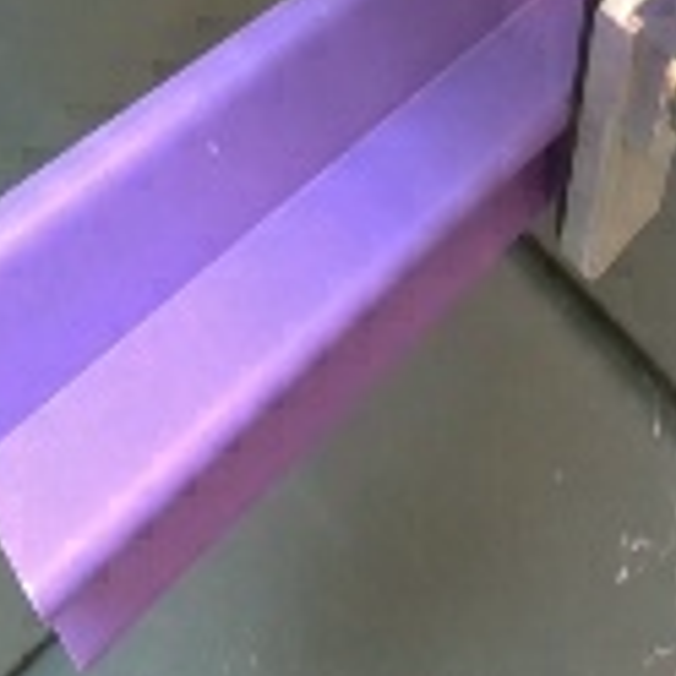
Input: Guess how far point 226,378 is from the lens. I need it in inches. Say it as you would aloud.
Output: Four inches.
Input: Checking: how far is point 177,8 from my camera right now? I need it in inches. Say it as you would aloud.
Output: Ten inches.
Input: How far away from the viewer does point 607,95 sit? I need it in inches. Say it as you would aloud.
Output: Four inches.
Input: What is the depth value of point 471,487? I need it in inches. Say it as you would aloud.
Output: Eleven inches.
Input: Checking: how far is point 389,411 from my camera right now? I need it in inches. Say it as you would aloud.
Output: Eleven inches.
Input: If I'm looking through this camera, how far away is point 100,531? I need it in inches. Say it as you would aloud.
Output: Four inches.
Input: what's the real distance point 177,8 to point 100,531
I need it in inches. Say it as you would aloud.
Output: Seven inches.
